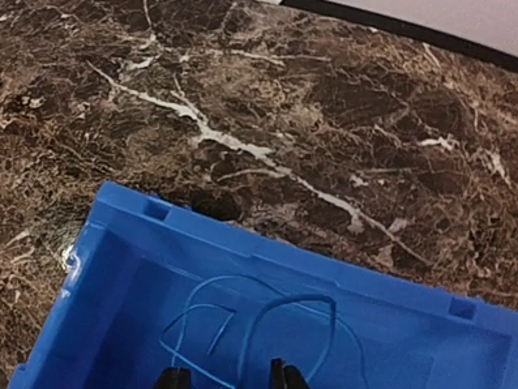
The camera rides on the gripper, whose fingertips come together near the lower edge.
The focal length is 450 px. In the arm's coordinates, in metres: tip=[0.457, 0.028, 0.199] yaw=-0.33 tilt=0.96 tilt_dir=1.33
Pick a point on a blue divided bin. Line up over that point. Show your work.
Blue divided bin: at (427, 366)
Where the gripper would land: (271, 385)
Gap right in the picture ≈ 0.096 m
Gap up in the picture ≈ 0.003 m
Picture right, in the arm's axes = (cos(yaw), sin(yaw)) = (cos(-0.33), sin(-0.33)) = (0.946, -0.324)
Picture up, in the arm's axes = (-sin(yaw), cos(yaw)) = (0.324, 0.946)
Move = gap right · picture right + gap up · picture up = 0.096 · (0.946, -0.324) + 0.003 · (0.324, 0.946) = (0.092, -0.028) m
Target = tip + move = (0.457, 0.028) + (0.092, -0.028) = (0.549, 0.000) m
Distance to move = √(0.092² + (-0.028)²) = 0.096 m
Lined up already (within 0.02 m)? 0.096 ≥ 0.02, so no
